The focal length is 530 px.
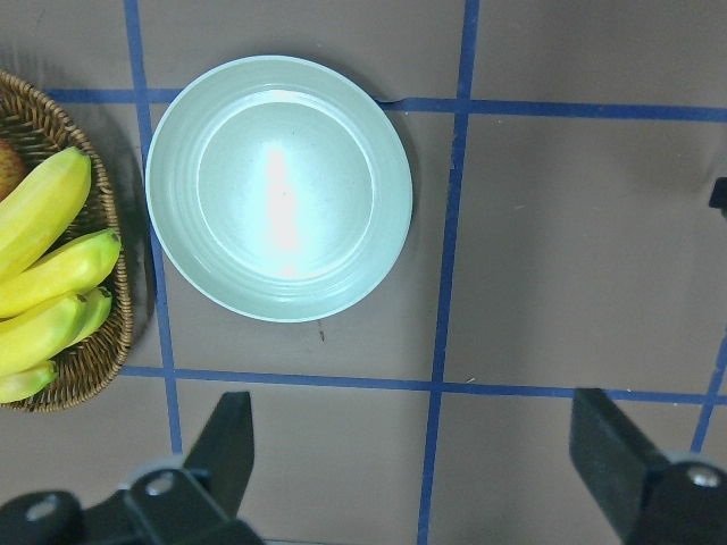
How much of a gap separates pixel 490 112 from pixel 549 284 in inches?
5.73

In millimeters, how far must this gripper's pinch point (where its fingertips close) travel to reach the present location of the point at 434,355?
304

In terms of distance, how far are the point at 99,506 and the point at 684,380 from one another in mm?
481

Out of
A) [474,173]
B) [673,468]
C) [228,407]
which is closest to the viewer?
[673,468]

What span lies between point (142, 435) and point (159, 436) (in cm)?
1.6

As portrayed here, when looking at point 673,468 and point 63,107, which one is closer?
point 673,468

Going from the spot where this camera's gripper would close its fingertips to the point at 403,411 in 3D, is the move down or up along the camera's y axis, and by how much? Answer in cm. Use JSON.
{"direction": "down", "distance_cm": 8.8}

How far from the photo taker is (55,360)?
1.490 ft

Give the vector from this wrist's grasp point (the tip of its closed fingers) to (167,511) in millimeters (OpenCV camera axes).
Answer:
(-47, 3, -67)

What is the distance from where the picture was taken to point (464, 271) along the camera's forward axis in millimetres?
431

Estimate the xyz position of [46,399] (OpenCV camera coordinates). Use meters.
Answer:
(-0.275, 0.108, 0.446)

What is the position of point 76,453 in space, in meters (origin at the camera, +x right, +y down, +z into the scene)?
(-0.285, 0.176, 0.510)

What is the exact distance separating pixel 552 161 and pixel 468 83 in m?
0.086

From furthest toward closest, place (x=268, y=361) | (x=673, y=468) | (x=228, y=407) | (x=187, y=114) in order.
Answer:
(x=268, y=361)
(x=187, y=114)
(x=228, y=407)
(x=673, y=468)

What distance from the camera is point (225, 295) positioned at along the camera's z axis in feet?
1.372

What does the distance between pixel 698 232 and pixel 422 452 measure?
0.298 meters

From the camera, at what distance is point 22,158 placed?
15.66 inches

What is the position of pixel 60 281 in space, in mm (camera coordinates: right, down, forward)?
(-220, 7, 374)

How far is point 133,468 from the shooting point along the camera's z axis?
51.3cm

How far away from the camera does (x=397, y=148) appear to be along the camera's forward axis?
38.0 cm

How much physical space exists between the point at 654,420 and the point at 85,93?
54.0 centimetres

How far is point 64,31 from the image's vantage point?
1.248ft

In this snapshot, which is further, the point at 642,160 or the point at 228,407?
the point at 642,160

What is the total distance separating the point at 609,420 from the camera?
123 millimetres

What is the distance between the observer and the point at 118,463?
1.678 feet

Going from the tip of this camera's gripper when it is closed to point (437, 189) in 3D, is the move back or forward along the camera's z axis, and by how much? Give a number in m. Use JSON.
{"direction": "forward", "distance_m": 0.249}

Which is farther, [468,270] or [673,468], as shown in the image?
[468,270]
